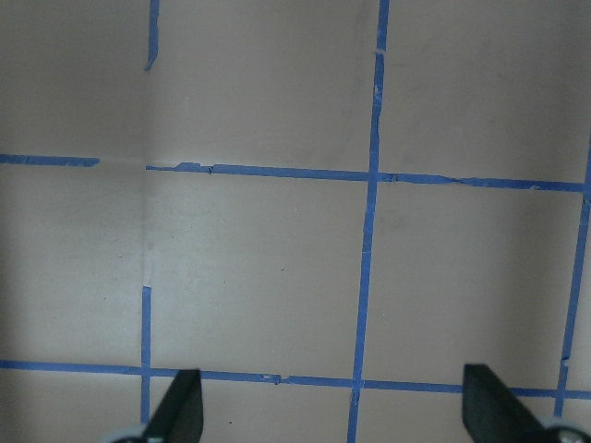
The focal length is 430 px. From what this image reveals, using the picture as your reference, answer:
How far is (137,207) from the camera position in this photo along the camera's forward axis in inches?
18.83

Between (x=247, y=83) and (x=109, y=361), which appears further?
(x=109, y=361)

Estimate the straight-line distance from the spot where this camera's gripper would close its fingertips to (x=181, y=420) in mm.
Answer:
59

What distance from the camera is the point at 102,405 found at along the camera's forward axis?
50.4 centimetres

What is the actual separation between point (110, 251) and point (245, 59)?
0.26m

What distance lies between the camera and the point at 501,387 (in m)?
0.13

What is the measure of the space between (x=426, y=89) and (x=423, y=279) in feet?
0.69

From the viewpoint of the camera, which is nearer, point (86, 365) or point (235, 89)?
point (235, 89)

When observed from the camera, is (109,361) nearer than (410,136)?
No

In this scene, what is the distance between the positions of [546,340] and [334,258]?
0.26 m

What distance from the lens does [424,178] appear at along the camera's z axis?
18.57 inches

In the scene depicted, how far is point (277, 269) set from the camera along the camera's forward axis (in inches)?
19.07

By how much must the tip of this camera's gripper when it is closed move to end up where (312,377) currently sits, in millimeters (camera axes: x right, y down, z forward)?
(3, 126, 338)

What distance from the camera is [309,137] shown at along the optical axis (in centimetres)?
46.8

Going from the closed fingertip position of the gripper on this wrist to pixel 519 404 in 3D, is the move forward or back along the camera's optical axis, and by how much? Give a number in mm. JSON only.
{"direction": "back", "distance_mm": 43}

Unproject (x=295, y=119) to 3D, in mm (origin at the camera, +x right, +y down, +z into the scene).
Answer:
(-6, -108, 466)

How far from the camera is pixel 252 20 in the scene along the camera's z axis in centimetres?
45.5

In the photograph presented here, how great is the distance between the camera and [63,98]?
0.47 m

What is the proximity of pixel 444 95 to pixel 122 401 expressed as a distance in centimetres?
50.9

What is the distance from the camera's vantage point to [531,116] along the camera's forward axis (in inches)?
18.23

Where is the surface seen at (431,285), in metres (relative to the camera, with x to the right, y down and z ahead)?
(0.148, 0.076, 0.485)

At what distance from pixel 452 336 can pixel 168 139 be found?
15.35 inches

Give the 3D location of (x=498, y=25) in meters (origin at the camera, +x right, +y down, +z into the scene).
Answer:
(0.210, -0.206, 0.453)

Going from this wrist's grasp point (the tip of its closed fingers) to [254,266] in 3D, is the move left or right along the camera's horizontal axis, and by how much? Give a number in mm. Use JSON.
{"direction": "left", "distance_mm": 64}

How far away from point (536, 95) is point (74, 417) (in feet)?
2.11
